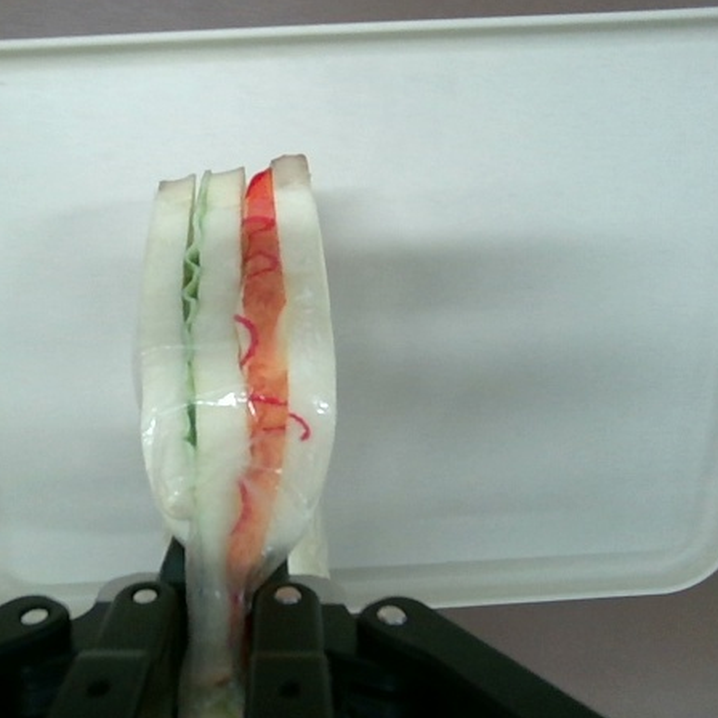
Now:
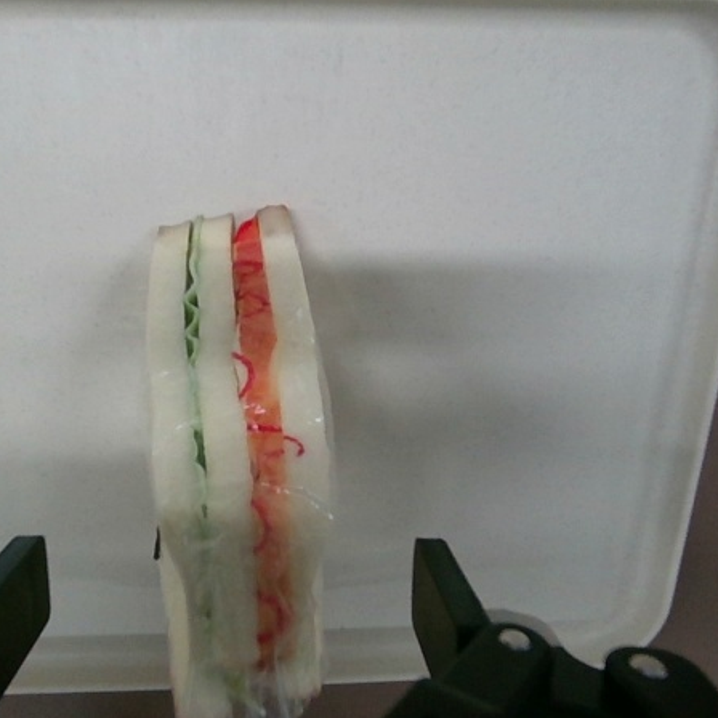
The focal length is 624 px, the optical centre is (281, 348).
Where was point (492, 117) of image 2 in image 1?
[580, 123]
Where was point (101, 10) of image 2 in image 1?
[259, 53]
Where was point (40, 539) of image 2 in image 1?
on the gripper
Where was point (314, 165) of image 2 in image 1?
[431, 170]
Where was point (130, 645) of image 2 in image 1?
hidden
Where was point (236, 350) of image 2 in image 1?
moved
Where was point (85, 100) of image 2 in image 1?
[245, 126]
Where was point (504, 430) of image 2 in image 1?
[590, 386]
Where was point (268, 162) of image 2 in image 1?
[393, 170]
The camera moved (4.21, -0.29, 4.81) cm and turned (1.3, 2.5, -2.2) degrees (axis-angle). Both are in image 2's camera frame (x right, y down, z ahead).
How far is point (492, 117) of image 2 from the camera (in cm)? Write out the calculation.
Same point in image 1: (580, 123)
Lens distortion: small
Without the rotation = (580, 123) rotated by (-1.3, -2.5, 2.2) degrees = (553, 154)
Shift in x = 553 - 492 = 61 px
Pixels from centre = 553 - 281 = 272 px
Depth = (focal length * move right - pixels from centre * move ahead) / shift = (624 * 4.21 - 272 * 4.81) / 61 = (2627.04 - 1308.32) / 61 = 1318.72 / 61 = 21.6 cm
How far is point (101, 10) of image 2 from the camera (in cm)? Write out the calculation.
Same point in image 1: (259, 53)
Lens distortion: small
Without the rotation = (259, 53) rotated by (-1.3, -2.5, 2.2) degrees = (243, 68)
Shift in x = 243 - 101 = 142 px
Pixels from centre = 243 - 281 = -38 px
Depth = (focal length * move right - pixels from centre * move ahead) / shift = (624 * 4.21 - (-38) * 4.81) / 142 = (2627.04 - (-182.78)) / 142 = 2809.82 / 142 = 19.8 cm
